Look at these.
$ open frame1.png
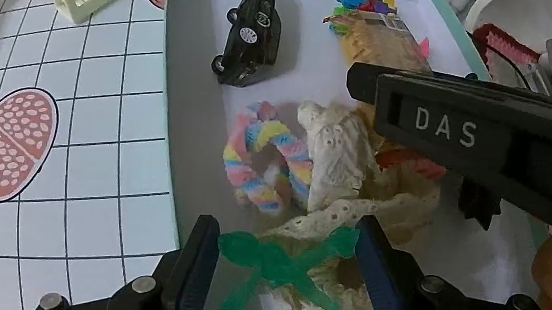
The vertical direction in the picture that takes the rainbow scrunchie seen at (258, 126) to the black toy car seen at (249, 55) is up.
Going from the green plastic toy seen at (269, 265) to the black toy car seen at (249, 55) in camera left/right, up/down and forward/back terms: 0.01 m to the left, 0.09 m up and 0.04 m forward.
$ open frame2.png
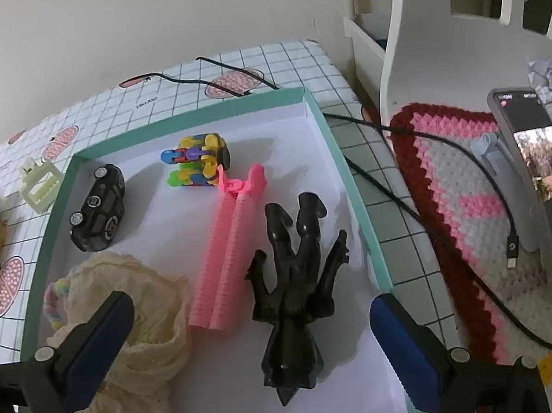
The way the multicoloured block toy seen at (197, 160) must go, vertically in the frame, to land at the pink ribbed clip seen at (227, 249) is down.
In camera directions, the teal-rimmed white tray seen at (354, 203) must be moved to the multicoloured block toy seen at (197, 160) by 0.10 m to the left, 0.03 m up and 0.04 m forward.
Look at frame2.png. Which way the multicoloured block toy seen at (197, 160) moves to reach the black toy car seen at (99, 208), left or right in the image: left.
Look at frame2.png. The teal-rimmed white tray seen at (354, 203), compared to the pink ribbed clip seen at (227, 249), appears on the right side in the image.
